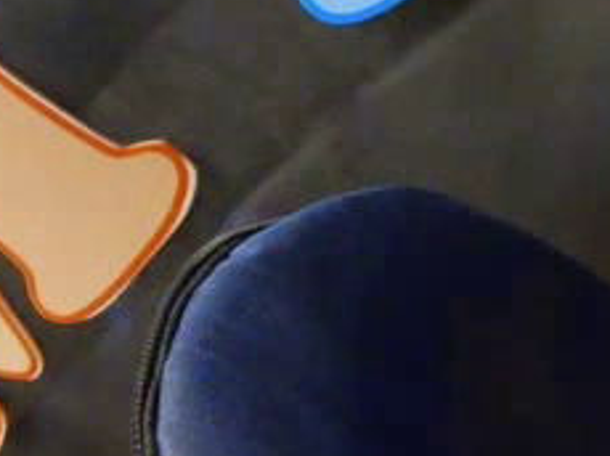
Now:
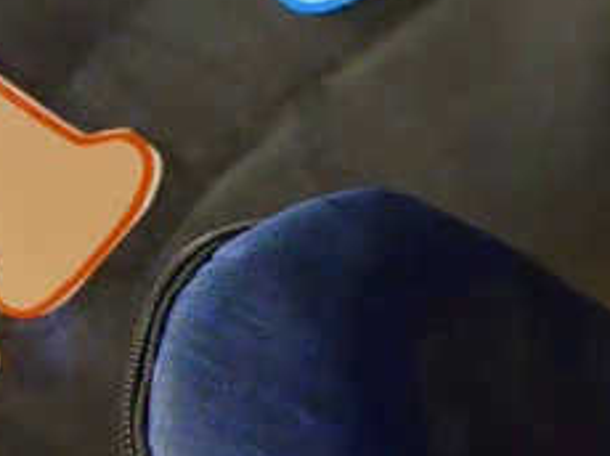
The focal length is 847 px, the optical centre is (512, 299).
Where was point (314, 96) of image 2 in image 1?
[347, 107]
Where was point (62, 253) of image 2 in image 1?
[100, 262]
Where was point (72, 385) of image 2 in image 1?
[111, 387]
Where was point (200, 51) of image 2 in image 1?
[229, 62]
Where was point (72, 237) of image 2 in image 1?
[110, 246]
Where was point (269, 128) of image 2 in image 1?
[302, 139]
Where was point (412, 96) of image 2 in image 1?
[448, 107]
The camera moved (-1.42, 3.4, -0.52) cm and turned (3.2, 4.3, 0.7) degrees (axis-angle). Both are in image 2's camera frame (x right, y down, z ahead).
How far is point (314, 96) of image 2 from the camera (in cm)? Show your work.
Match in image 1: (347, 107)
Lens distortion: too large to triangulate
Estimated depth ≈ 43.5 cm
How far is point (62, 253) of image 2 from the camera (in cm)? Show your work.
Match in image 1: (100, 262)
Lens distortion: too large to triangulate
Estimated depth ≈ 45.4 cm
